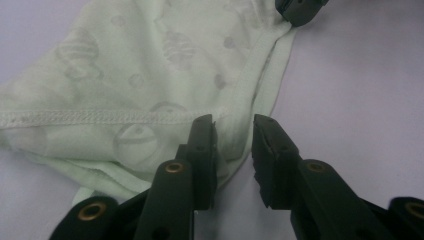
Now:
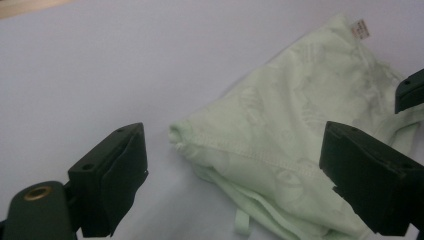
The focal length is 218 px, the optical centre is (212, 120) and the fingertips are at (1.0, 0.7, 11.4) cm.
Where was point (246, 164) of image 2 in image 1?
[71, 134]
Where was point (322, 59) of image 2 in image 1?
out of view
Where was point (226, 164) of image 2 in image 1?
[43, 141]
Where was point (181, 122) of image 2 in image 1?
out of view
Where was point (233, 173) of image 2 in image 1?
[56, 150]
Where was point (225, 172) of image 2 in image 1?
[45, 151]
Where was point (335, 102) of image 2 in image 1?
[203, 24]
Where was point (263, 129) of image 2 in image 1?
[96, 82]
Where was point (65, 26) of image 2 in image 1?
out of view
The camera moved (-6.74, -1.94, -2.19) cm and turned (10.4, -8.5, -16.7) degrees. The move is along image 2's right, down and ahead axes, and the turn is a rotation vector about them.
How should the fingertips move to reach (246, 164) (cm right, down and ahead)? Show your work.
In image 1: (71, 134)
Lens distortion: small
Without the rotation = (71, 134) rotated by (-10.4, 8.5, 16.7) degrees = (108, 137)
Parallax in x = 108 - 246 = -138 px
Pixels from centre = 108 - 212 = -104 px
Depth = (focal length * move right - pixels from centre * move ahead) / parallax = (218 * (-6.74) - (-104) * (-2.19)) / (-138) = (-1469.32 - 227.76) / (-138) = -1697.08 / (-138) = 12.3 cm
Right of the camera = (x - centre x) * depth / focal length = (246 - 212) * 12.3 / 218 = 1.9 cm
Down from the camera = (y - centre y) * depth / focal length = (164 - 120) * 12.3 / 218 = 2.5 cm
Offset = (right, down, depth) - fingertips = (1.9, 2.5, 12.3) - (1.0, 0.7, 11.4) = (0.9, 1.8, 0.9) cm
Between the fingers? no
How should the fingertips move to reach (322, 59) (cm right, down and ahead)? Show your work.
In image 1: out of view, so can't triangulate
Depth by eye: about 21.2 cm
Right of the camera = (x - centre x) * depth / focal length = (322 - 212) * 21.2 / 218 = 10.7 cm
Down from the camera = (y - centre y) * depth / focal length = (59 - 120) * 21.2 / 218 = -5.9 cm
Offset = (right, down, depth) - fingertips = (10.7, -5.9, 21.2) - (1.0, 0.7, 11.4) = (9.7, -6.6, 9.8) cm
Between the fingers? no
